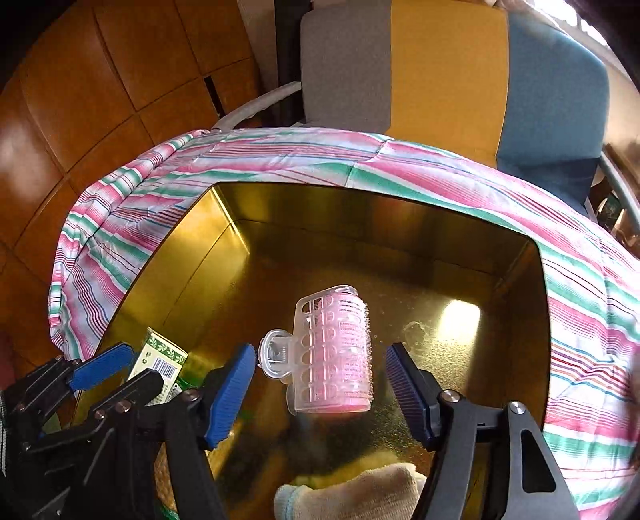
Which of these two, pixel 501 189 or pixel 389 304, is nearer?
pixel 389 304

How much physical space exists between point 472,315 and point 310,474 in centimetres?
14.9

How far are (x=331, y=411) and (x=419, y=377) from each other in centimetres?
4.7

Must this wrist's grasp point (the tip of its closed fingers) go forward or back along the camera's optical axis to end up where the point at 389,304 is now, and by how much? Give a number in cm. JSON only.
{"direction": "forward", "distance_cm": 3.6}

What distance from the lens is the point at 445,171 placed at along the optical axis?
230 millimetres

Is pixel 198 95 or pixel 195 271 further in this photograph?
pixel 198 95

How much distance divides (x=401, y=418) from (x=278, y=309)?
0.11m

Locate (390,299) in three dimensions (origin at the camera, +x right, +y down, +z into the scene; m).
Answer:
(0.050, 0.012, 0.167)

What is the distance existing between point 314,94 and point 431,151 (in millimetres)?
756

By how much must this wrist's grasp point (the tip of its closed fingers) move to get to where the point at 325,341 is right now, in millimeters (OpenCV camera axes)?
(2, -7, -9)

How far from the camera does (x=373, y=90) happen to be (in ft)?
2.06

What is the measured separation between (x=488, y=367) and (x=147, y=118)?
124.6 cm

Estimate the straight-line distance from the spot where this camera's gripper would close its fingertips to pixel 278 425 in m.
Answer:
0.06

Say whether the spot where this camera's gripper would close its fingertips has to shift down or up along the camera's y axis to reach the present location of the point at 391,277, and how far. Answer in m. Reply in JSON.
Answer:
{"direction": "up", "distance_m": 0.039}

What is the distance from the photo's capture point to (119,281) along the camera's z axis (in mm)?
246

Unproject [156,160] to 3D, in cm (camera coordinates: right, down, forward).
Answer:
(-39.3, -29.2, 44.7)

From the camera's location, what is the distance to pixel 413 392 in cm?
7.8

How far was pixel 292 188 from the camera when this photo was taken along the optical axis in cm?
18.1

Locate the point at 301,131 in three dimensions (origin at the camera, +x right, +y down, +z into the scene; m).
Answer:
(-0.029, -0.246, 0.350)

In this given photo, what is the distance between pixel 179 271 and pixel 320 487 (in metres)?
0.20

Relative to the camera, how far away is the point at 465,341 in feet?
0.46

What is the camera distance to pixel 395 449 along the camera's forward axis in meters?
0.12

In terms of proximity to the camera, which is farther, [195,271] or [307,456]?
[195,271]

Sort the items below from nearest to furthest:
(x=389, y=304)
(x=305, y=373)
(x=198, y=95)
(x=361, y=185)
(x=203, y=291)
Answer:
(x=305, y=373) → (x=389, y=304) → (x=203, y=291) → (x=361, y=185) → (x=198, y=95)

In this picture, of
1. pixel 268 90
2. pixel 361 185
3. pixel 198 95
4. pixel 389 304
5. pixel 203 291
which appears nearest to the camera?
pixel 389 304

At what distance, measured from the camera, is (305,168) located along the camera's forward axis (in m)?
0.25

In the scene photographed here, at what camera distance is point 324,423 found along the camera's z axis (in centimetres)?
13.2
